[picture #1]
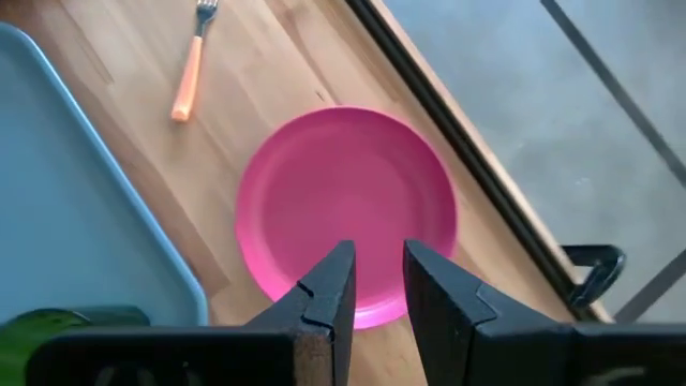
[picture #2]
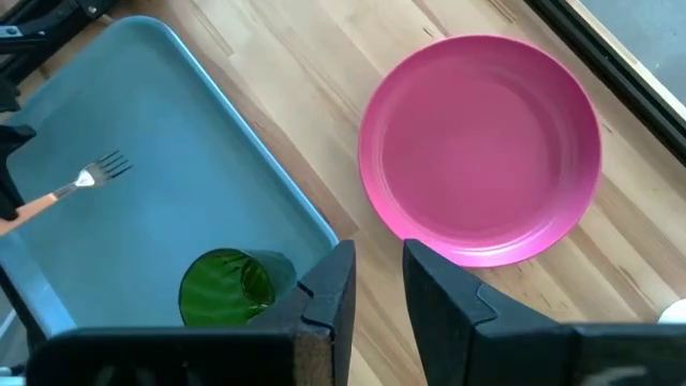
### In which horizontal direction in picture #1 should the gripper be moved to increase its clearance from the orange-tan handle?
Right

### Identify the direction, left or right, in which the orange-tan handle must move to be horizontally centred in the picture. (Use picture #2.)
Right

